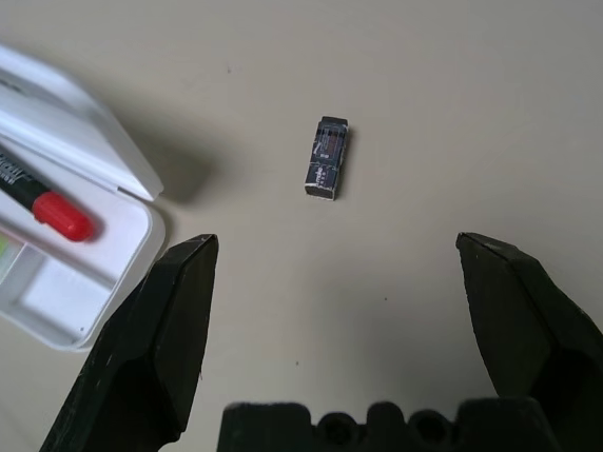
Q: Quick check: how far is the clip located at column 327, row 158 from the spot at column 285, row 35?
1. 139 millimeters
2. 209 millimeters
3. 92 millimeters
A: 3. 92 millimeters
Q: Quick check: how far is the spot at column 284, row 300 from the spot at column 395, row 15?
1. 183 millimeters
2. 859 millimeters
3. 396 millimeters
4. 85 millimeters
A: 1. 183 millimeters
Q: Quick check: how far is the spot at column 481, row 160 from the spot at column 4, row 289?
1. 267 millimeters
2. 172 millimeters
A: 1. 267 millimeters
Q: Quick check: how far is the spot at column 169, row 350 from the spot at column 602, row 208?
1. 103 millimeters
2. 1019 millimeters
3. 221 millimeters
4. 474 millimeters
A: 3. 221 millimeters
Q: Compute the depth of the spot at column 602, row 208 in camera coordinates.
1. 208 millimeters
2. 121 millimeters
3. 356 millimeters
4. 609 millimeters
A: 1. 208 millimeters
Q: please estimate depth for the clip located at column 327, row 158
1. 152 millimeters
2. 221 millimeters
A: 2. 221 millimeters
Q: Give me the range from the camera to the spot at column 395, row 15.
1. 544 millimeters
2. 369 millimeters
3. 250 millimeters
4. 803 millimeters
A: 3. 250 millimeters
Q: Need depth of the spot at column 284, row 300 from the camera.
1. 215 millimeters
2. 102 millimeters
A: 1. 215 millimeters
